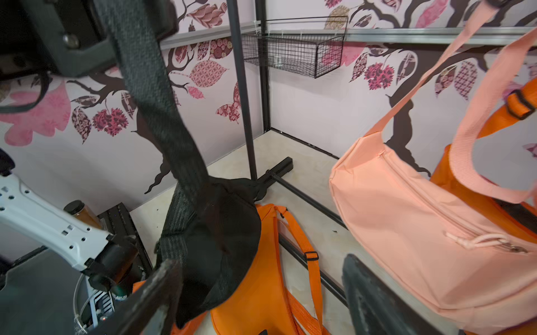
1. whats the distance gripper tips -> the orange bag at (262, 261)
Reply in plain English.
Straight-line range from the fingertips to the orange bag at (262, 261): 40.1 centimetres.
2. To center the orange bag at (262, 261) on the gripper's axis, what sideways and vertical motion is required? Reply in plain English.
Aligning the claw with the orange bag at (262, 261) in gripper coordinates takes 0.2 centimetres left and 31.9 centimetres down.
